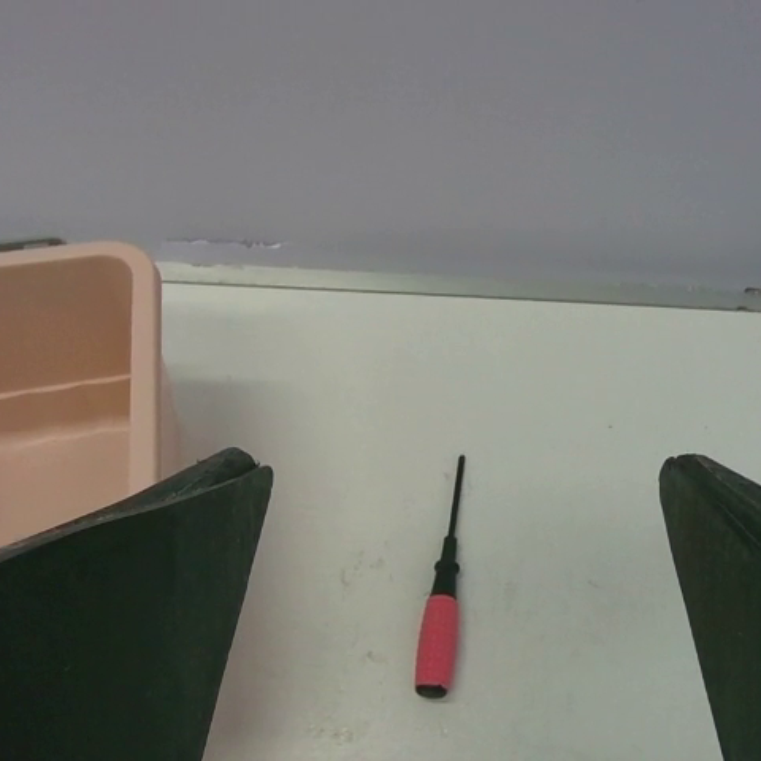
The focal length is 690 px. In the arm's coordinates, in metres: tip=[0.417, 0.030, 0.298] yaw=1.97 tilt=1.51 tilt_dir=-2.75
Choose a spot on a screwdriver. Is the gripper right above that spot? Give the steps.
Screwdriver: at (436, 653)
Where the gripper would land: (429, 723)
Offset right in the image ≈ 0.002 m
Offset up in the image ≈ 0.032 m
Image right, in the arm's axes = (cos(yaw), sin(yaw)) = (cos(1.97), sin(1.97)) = (-0.389, 0.921)
Image up, in the arm's axes = (-sin(yaw), cos(yaw)) = (-0.921, -0.389)
Move = offset right × image right + offset up × image up = 0.002 × (-0.389, 0.921) + 0.032 × (-0.921, -0.389) = (-0.030, -0.011) m
New position = tip + move = (0.417, 0.030) + (-0.030, -0.011) = (0.387, 0.019) m
Length of the move = √((-0.030)² + (-0.011)²) = 0.032 m
Lined up (within 0.02 m)? 0.032 ≥ 0.02, so no
